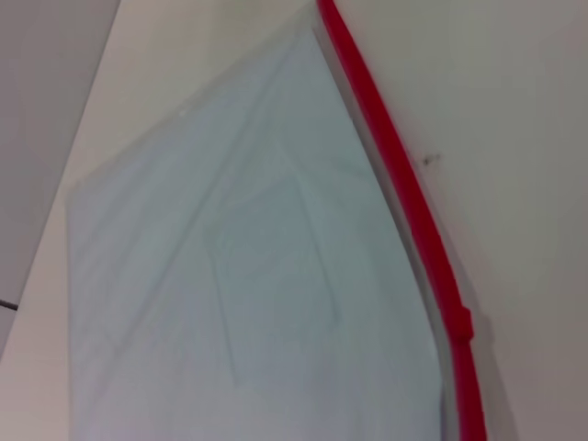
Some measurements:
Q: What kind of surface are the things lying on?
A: A plain, pale, smooth surface
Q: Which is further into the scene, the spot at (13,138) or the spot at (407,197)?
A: The spot at (13,138).
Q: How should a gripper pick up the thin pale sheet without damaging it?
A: Pinch it gently by an edge or corner and lift slowly so it doesn't tear or crumple.
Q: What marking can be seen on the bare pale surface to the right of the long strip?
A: There is a small dark smudge on it.
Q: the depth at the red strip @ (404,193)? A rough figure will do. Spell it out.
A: Twenty-four centimetres.
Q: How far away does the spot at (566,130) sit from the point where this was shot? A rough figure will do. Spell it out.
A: Twenty-one centimetres.
